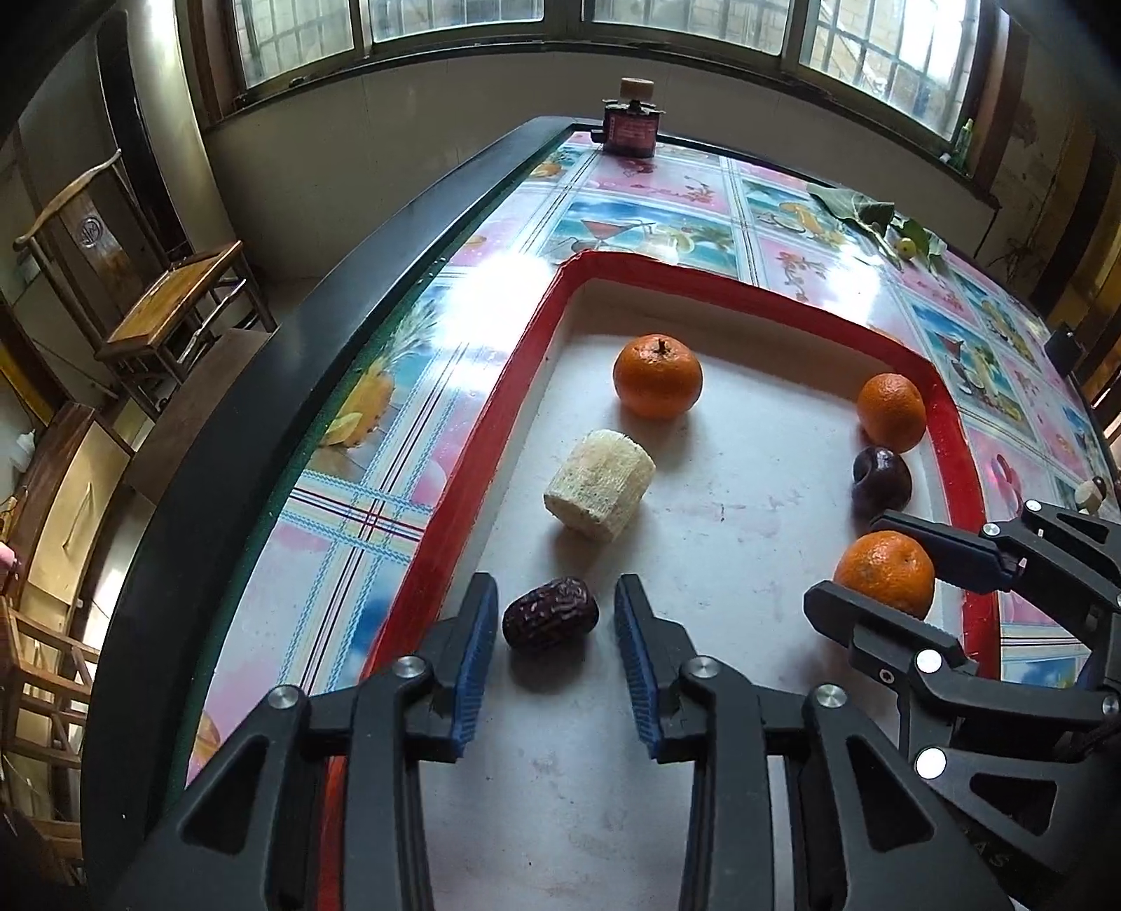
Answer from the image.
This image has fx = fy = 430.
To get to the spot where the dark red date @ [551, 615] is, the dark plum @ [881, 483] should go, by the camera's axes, 12.5 centimeters left, 3.5 centimeters down and 1.7 centimeters back.
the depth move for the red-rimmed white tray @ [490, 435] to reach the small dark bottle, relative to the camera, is farther
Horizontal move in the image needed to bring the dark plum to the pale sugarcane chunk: left.
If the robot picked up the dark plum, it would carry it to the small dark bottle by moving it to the left in the frame.
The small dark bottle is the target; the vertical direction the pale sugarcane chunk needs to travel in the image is up.
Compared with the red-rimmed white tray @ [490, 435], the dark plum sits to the right in the photo.
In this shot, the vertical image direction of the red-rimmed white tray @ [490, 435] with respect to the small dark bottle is down.
